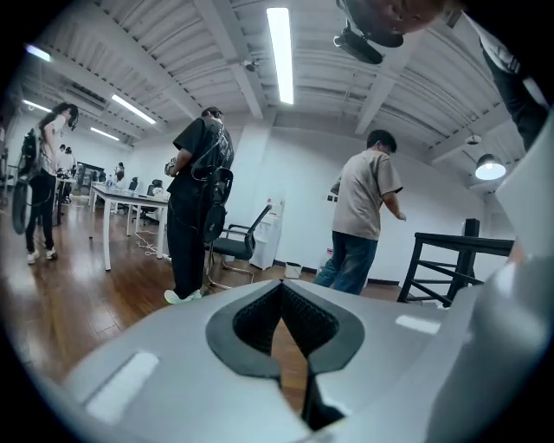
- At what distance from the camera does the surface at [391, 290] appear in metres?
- approximately 1.58 m
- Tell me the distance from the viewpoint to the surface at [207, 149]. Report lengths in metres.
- approximately 0.66 m
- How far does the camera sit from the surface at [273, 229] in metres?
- approximately 1.78 m
